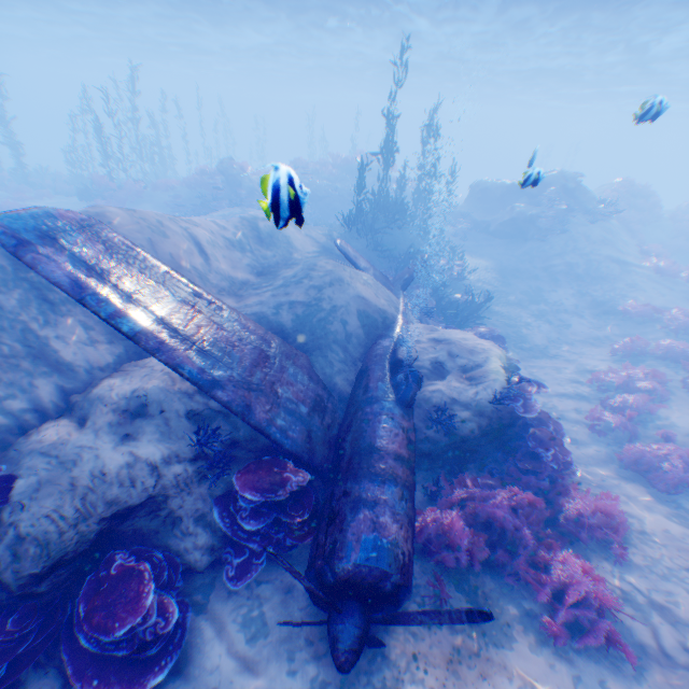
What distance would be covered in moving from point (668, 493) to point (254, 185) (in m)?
24.5

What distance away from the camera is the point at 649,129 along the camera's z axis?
7181 cm

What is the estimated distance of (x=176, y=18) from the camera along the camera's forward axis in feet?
92.2

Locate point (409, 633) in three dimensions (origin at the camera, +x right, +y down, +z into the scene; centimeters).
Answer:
(93, 413, 492)

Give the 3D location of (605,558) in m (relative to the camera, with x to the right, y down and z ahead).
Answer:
(4.71, 3.86, 6.22)

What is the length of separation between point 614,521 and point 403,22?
31141 millimetres

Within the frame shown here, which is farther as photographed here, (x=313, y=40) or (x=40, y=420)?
(x=313, y=40)

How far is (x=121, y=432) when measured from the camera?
5.45 meters

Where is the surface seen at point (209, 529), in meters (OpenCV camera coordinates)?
(-2.11, 2.89, 5.39)

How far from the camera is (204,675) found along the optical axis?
13.8ft

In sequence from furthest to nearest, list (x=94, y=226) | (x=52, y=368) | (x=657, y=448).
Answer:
(x=657, y=448) → (x=52, y=368) → (x=94, y=226)

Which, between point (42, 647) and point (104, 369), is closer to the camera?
point (42, 647)

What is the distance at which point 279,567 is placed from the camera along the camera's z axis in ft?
17.7

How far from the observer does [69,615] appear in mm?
4324

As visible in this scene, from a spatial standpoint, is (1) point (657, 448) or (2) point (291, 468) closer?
(2) point (291, 468)

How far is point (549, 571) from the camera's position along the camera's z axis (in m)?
5.64

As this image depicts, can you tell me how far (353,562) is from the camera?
14.1 ft

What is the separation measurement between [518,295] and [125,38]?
47.6m

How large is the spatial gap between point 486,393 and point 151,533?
272 inches

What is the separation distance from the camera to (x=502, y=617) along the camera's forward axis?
523cm

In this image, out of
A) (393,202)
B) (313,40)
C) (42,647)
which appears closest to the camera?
(42,647)

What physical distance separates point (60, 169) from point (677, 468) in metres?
54.3

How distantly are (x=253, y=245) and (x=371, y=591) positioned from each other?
10.1 meters
